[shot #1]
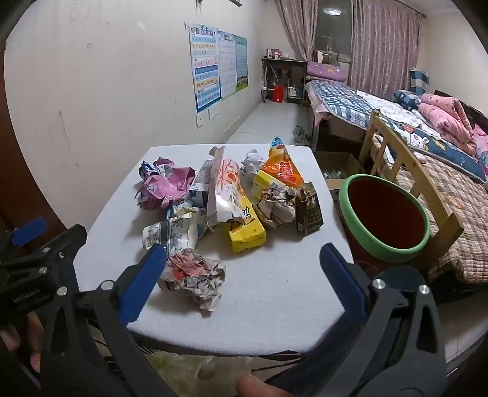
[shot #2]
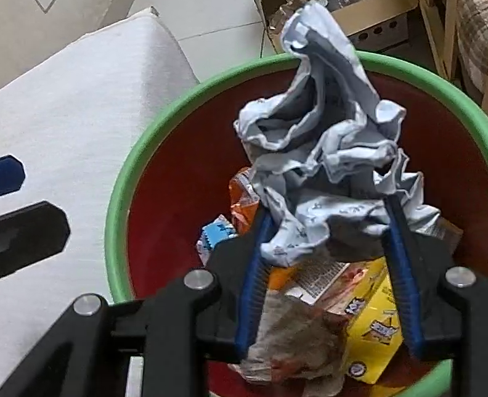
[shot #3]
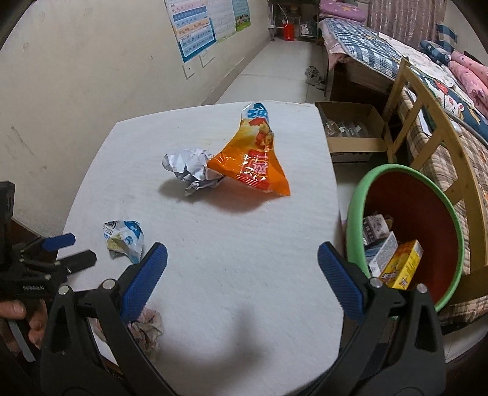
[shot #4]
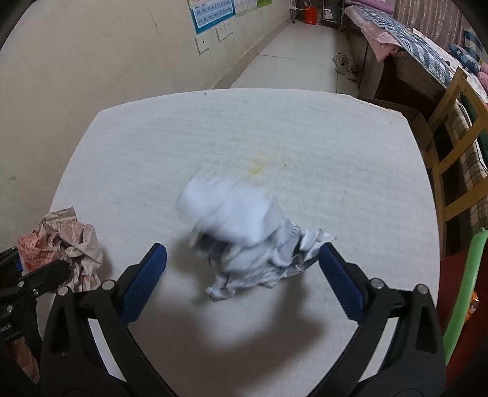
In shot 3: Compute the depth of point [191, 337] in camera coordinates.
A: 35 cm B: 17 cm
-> B
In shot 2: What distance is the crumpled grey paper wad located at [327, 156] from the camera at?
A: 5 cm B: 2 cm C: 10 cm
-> C
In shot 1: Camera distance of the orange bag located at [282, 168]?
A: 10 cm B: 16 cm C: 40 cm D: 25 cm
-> C
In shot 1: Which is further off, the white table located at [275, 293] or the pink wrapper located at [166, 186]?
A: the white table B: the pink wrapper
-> B
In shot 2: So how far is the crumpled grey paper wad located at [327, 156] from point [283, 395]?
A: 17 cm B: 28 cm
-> A
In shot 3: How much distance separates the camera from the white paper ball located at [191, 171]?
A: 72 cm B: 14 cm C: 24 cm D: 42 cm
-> C
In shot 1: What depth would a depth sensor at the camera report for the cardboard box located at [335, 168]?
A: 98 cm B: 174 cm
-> A
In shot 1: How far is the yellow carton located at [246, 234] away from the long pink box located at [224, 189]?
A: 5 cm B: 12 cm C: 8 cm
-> C
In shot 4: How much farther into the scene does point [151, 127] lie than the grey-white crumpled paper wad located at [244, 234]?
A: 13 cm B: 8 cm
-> A
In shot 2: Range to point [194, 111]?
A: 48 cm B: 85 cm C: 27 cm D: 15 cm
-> C
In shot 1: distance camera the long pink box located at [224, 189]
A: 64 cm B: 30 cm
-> B
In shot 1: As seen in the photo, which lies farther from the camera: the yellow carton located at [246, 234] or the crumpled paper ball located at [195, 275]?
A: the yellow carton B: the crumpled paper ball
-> A
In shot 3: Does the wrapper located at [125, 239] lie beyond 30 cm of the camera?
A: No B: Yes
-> A
